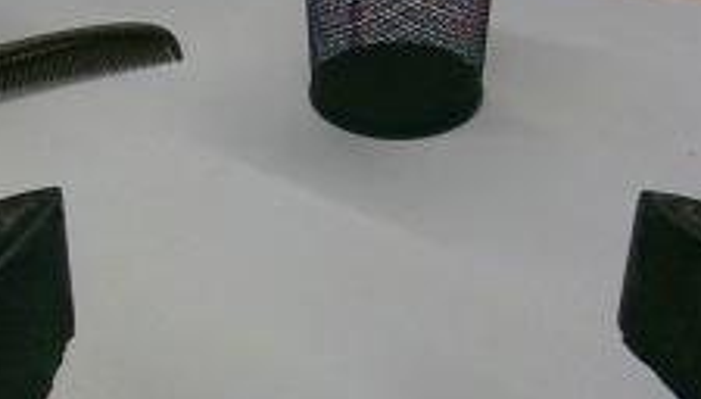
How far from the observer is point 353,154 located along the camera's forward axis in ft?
0.967

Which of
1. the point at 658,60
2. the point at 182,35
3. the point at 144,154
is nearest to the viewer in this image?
the point at 144,154

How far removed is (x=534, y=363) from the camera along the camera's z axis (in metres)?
0.213

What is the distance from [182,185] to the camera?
10.95 inches

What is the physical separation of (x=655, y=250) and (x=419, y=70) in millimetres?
200

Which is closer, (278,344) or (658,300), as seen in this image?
(658,300)

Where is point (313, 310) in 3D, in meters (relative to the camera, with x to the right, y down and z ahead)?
(-0.013, 0.037, 0.227)

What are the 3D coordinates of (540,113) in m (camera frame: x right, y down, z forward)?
(0.086, -0.039, 0.318)

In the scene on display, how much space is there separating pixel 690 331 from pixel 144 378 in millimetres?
162

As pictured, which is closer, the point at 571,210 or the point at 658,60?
the point at 571,210

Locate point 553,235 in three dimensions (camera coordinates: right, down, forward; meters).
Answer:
(0.073, 0.013, 0.256)

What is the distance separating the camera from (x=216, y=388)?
20.3 centimetres

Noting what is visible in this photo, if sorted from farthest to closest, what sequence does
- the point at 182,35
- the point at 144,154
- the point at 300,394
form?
the point at 182,35 → the point at 144,154 → the point at 300,394

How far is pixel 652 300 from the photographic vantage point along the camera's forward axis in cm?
9.5

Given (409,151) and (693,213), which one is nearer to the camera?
(693,213)

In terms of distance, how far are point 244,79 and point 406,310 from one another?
0.171 metres

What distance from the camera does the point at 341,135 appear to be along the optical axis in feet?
1.003

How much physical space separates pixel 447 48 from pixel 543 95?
0.073 meters

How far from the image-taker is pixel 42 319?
0.266 ft

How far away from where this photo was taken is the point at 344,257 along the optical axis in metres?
0.247

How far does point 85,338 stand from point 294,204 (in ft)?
0.308

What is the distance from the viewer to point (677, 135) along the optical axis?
30.4 centimetres

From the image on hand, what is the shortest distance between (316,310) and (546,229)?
9.3cm
